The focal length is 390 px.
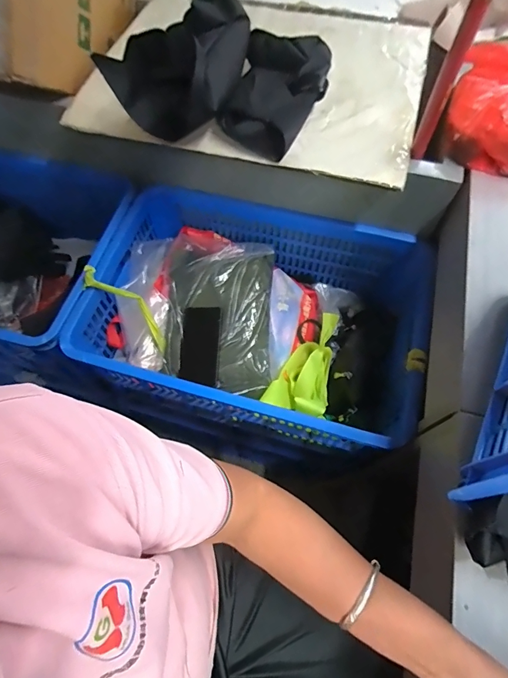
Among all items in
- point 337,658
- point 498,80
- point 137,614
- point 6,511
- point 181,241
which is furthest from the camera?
point 181,241

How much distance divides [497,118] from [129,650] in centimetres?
75.8

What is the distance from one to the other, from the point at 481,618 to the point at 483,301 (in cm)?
37.1

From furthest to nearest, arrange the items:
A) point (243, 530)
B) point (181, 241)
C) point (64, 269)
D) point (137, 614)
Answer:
1. point (64, 269)
2. point (181, 241)
3. point (243, 530)
4. point (137, 614)

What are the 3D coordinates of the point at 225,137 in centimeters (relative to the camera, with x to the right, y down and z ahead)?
(-4.9, -34.4, 66.0)

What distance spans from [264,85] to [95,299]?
0.477 metres

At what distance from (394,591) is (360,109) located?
716 mm

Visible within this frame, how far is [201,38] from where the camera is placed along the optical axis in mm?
595

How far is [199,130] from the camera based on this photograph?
0.648 meters

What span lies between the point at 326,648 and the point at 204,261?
2.160 feet

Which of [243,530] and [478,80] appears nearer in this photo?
[243,530]

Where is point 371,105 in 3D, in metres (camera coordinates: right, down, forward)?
(0.209, -0.415, 0.685)

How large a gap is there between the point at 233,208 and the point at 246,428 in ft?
1.498

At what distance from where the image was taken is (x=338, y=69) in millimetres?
727

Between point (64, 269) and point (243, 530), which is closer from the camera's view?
point (243, 530)

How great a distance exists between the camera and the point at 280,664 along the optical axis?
1.471 feet

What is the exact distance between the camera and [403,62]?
2.417 ft

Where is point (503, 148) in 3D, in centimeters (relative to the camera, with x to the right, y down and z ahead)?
(38.4, -29.2, 59.3)

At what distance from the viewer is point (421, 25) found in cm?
78.2

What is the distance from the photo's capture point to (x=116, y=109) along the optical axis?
2.222 ft

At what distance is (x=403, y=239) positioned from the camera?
72.9 cm

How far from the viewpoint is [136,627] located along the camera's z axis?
22.9 cm
